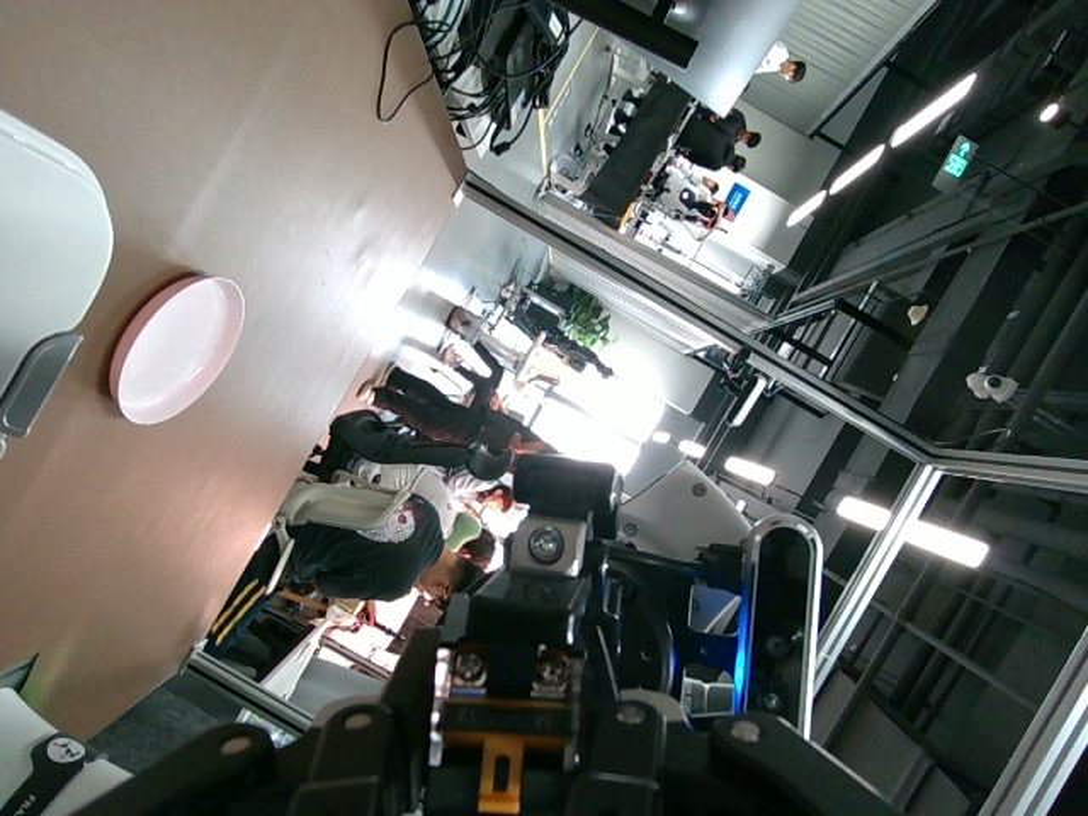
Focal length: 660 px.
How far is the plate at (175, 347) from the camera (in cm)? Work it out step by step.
Actual span ~ 18.3 cm
Opposite edges: (124, 416), (226, 280)
Span in pixels = sqrt((226 - 124)**2 + (416 - 280)**2) = 170 px
Depth = focal length * actual span / span in pixels = 660 * 18.3 / 170 = 71.0 cm
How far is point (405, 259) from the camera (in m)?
1.35
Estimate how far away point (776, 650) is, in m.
0.23
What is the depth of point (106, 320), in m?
0.62
